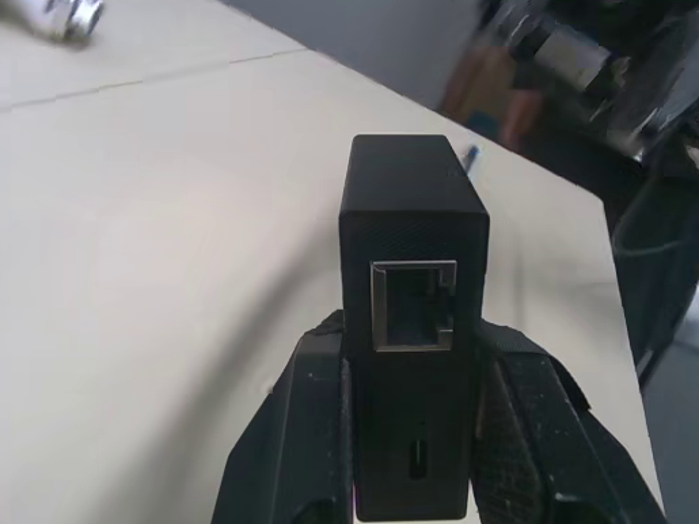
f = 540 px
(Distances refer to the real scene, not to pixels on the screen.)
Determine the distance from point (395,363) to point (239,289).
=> 173 millimeters
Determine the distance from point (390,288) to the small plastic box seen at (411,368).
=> 13 millimeters
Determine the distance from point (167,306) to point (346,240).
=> 161 millimeters
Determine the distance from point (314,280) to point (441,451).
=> 192 millimeters
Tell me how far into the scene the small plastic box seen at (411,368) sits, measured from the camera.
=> 79 millimeters
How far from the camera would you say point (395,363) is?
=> 79 millimeters
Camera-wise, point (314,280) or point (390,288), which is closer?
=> Point (390,288)
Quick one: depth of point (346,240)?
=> 76 millimeters
